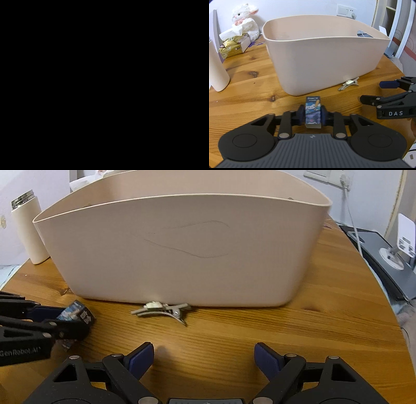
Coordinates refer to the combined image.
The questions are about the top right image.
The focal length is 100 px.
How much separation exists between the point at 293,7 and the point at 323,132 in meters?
0.604

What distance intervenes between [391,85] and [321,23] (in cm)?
27.5

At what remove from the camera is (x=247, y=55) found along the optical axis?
292 mm

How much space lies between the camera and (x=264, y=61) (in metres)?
0.265

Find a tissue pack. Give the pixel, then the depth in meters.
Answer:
(233, 45), 0.274 meters

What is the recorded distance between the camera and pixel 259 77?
8.52 inches

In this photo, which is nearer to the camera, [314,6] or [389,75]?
[389,75]

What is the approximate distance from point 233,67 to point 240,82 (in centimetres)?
10.7

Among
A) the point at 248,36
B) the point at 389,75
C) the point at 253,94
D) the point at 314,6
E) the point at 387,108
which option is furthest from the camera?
the point at 314,6

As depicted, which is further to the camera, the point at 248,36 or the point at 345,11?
the point at 345,11

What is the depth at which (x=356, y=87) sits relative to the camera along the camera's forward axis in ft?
0.687

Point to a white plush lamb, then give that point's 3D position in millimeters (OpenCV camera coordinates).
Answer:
(245, 24), at (-305, -270, 295)

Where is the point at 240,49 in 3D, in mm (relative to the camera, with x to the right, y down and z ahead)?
(-290, -139, 293)

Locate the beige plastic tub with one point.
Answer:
(325, 62)

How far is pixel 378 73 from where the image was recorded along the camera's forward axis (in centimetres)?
25.1

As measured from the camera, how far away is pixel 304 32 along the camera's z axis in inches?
10.65

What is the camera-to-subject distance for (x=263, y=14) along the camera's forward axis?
15.23 inches

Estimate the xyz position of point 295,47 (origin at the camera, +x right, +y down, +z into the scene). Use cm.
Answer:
(-1.7, -3.8, 9.6)

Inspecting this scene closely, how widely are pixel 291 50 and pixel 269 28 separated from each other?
0.552 feet

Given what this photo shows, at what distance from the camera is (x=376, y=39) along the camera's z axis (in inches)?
5.14

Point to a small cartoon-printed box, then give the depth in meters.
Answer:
(313, 111), 0.130 meters
